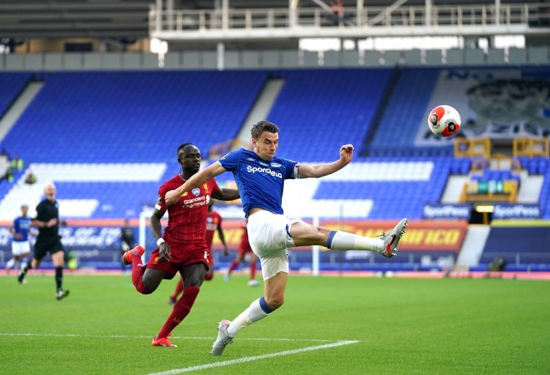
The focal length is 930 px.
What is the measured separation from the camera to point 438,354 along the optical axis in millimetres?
9898

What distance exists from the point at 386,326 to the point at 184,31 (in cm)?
2932

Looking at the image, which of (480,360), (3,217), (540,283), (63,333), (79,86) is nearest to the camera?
(480,360)

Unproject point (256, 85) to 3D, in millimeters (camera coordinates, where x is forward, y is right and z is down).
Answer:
(49031, -959, -5357)

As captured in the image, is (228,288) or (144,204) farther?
(144,204)

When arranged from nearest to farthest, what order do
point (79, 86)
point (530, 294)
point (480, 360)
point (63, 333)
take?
point (480, 360), point (63, 333), point (530, 294), point (79, 86)

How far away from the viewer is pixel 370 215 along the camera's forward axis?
37.9 metres

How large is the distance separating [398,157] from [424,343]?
3205 cm

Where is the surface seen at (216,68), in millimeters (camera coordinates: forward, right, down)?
(50688, -3162, -6473)

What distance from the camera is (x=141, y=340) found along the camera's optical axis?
1118cm

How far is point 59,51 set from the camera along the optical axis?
178ft

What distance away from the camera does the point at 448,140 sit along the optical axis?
1745 inches

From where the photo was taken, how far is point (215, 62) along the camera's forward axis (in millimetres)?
51125

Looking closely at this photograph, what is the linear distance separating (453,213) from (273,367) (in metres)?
28.9

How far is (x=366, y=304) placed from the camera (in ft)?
59.8

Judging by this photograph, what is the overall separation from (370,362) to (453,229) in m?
26.7

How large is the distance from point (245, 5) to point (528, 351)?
37.4 meters

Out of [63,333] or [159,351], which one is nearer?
[159,351]

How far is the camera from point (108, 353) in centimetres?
971

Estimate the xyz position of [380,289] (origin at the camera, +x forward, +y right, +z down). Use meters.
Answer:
(23.81, 2.70, 2.60)

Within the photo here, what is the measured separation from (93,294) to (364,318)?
28.0ft

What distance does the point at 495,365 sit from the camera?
8.97 metres

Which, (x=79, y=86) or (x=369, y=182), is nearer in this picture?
(x=369, y=182)
